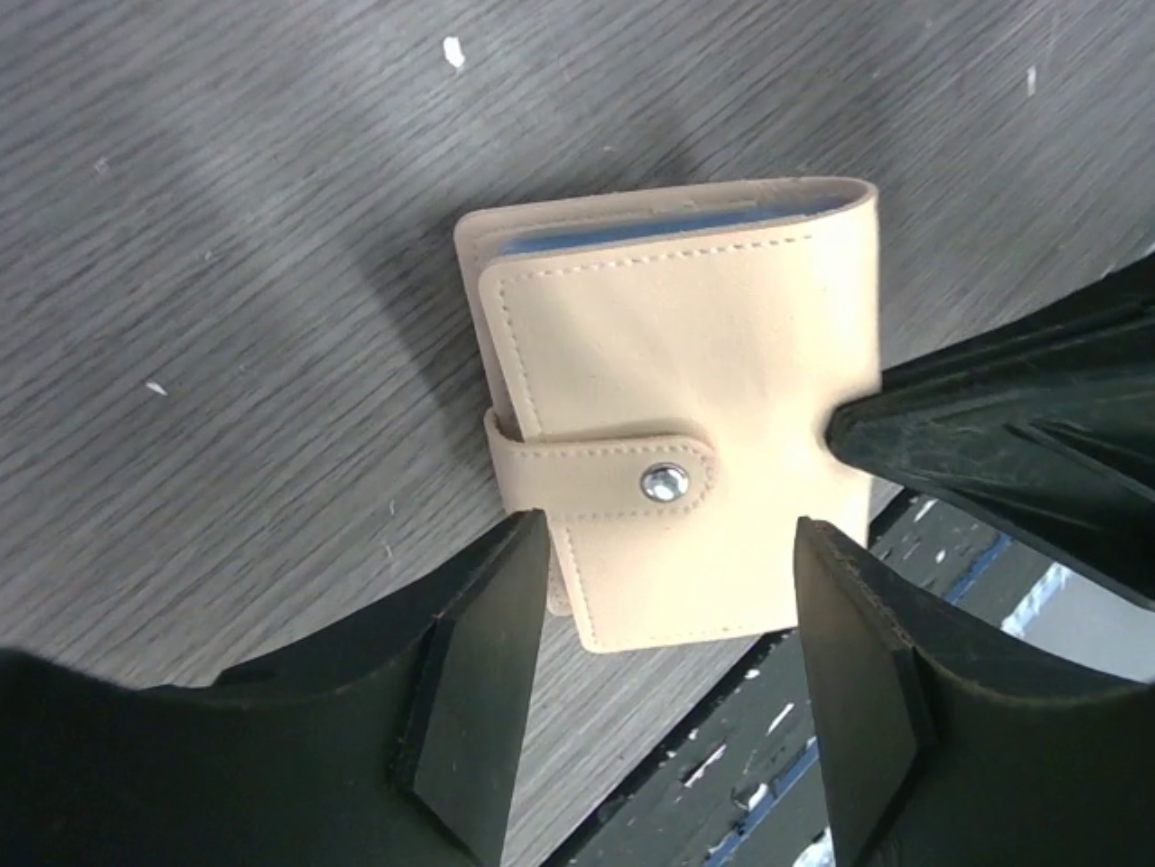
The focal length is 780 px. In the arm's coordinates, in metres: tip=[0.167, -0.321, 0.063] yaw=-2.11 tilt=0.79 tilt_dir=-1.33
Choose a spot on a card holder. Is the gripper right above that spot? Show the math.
Card holder: at (674, 306)
Spot straight below the gripper: (616, 499)
Gap right in the picture ≈ 0.006 m
Gap up in the picture ≈ 0.042 m
Picture right, in the arm's axes = (cos(yaw), sin(yaw)) = (cos(-2.11), sin(-2.11)) = (-0.513, -0.858)
Picture up, in the arm's axes = (-sin(yaw), cos(yaw)) = (0.858, -0.513)
Move = gap right * picture right + gap up * picture up = 0.006 * (-0.513, -0.858) + 0.042 * (0.858, -0.513) = (0.033, -0.027) m
New position = tip + move = (0.167, -0.321) + (0.033, -0.027) = (0.200, -0.348) m
Length of the move = sqrt(0.033^2 + (-0.027)^2) = 0.043 m
Lined up (within 0.02 m)? 0.043 >= 0.02, so no
